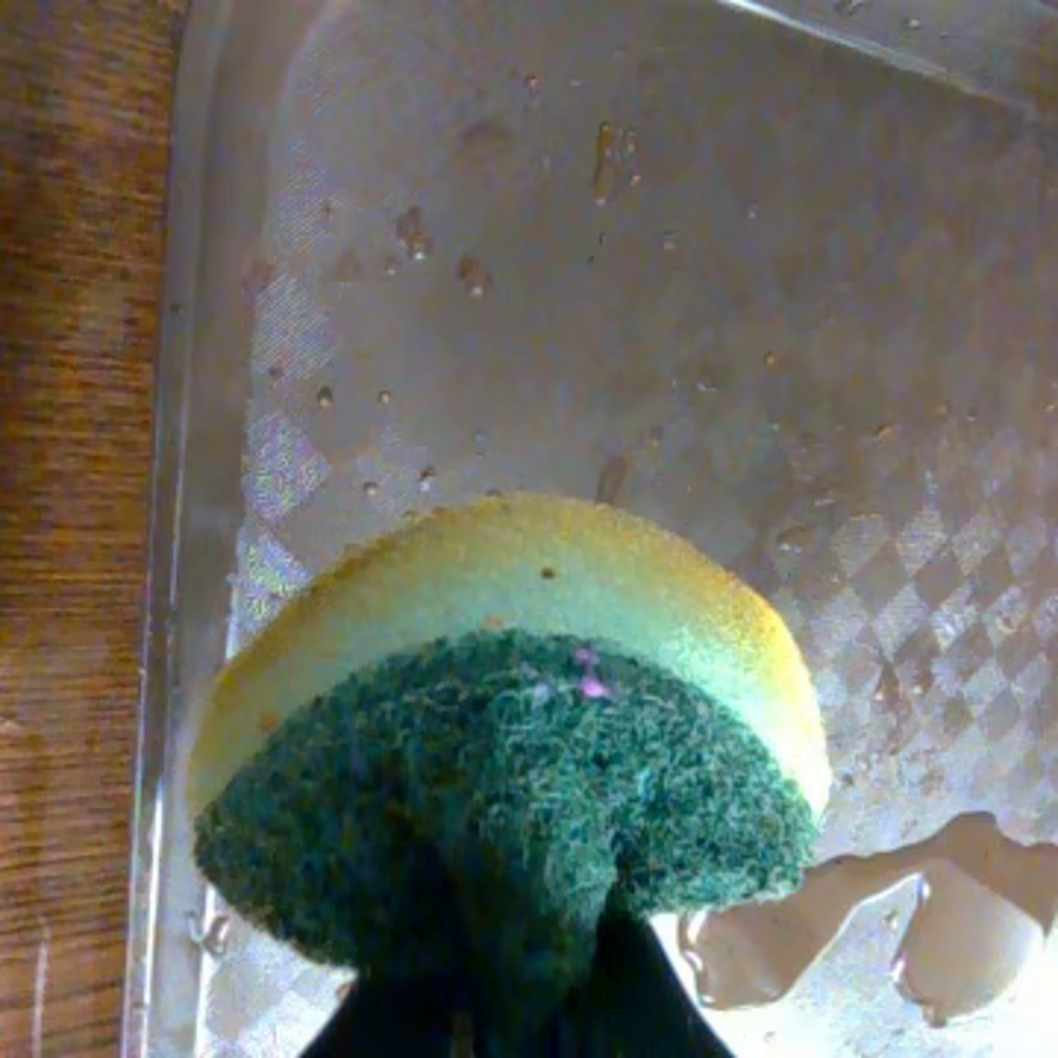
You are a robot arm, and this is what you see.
Query: How wide is the sponge, for grasping purposes? No need to be exact.
Result: 39 millimetres
Query: Range to the sponge? No need to be exact.
Result: 76 millimetres
Query: What's the real length of the sponge, longest dimension? No need to be exact.
Result: 57 millimetres
